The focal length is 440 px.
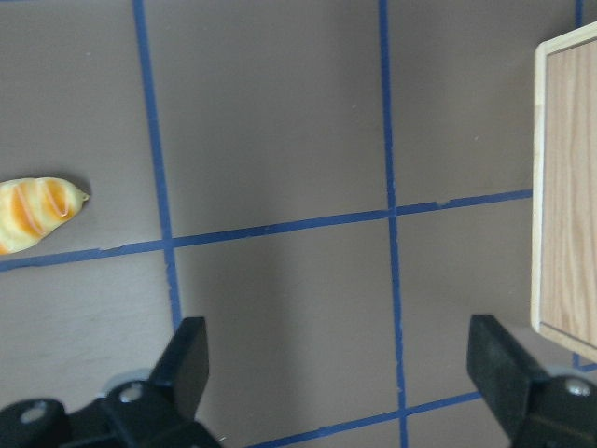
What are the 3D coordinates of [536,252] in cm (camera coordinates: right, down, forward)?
(27.5, 3.6, 52.0)

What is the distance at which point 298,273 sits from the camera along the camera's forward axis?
18.47 inches

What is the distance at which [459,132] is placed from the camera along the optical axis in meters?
0.488

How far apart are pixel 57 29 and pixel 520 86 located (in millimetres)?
480

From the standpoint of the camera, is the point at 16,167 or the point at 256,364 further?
the point at 256,364

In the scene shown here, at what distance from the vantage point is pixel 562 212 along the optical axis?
478 mm

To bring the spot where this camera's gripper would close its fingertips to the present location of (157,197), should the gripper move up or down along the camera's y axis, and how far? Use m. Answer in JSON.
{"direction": "up", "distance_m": 0.063}

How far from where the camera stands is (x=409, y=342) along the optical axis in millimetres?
507

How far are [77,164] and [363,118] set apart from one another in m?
0.286

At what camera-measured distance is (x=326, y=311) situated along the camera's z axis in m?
0.481

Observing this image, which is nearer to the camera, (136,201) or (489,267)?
(136,201)

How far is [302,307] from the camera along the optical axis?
0.475 metres

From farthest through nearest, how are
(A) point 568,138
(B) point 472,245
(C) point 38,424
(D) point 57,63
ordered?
1. (B) point 472,245
2. (A) point 568,138
3. (D) point 57,63
4. (C) point 38,424

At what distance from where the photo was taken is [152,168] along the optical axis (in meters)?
0.425

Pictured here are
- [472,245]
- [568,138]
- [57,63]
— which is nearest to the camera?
[57,63]

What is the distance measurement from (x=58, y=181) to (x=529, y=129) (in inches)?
19.64

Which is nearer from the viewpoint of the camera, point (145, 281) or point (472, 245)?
point (145, 281)

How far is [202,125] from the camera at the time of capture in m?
0.430

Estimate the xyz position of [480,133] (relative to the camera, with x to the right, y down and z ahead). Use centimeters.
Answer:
(19.7, -10.0, 49.4)

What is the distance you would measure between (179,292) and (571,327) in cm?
42.3

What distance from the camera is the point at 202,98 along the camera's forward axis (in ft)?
1.402

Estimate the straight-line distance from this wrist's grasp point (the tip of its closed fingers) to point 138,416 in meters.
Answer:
0.082

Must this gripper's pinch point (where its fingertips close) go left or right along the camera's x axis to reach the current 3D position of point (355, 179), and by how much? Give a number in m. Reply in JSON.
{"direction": "right", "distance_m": 0.042}

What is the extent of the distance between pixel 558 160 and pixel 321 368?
347mm

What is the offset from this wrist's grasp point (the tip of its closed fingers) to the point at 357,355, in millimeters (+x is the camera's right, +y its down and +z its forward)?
(47, 112, 336)

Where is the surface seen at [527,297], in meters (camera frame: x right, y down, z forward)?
(0.271, 0.092, 0.534)

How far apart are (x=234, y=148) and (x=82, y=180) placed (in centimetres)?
14.7
